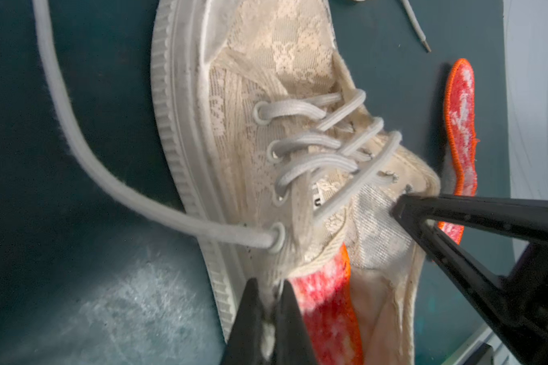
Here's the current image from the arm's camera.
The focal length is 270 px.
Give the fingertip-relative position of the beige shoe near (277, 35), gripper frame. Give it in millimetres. Move the gripper 4 millimeters right, 74 millimeters up and 78 millimeters forward.
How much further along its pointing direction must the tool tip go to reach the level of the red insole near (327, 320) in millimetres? Around 21 millimeters forward.
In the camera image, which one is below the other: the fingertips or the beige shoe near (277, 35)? The fingertips appear below the beige shoe near (277, 35) in the camera image.
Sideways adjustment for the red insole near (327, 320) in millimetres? 30 millimeters right to line up with the red insole near (327, 320).
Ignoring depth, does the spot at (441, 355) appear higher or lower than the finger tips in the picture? In the picture, the spot at (441, 355) appears lower than the finger tips.
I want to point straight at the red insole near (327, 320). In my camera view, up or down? Down in the wrist-cam view.
